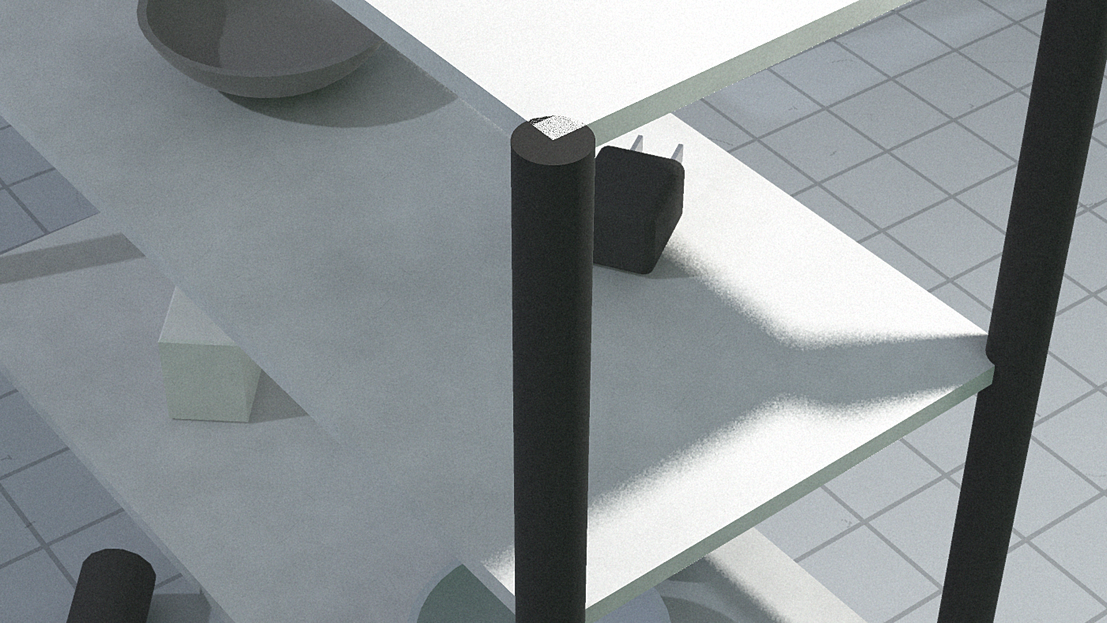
range to the spot at (254, 522) = 75cm.
the bowl near (258, 43) to the spot at (1021, 168) dist = 27cm.
range the plug near (636, 205) to the spot at (210, 355) = 22cm.
greater camera distance (the bowl near (258, 43), the plug near (636, 205)) = The bowl.
distance camera to the spot at (386, 485) = 57cm.
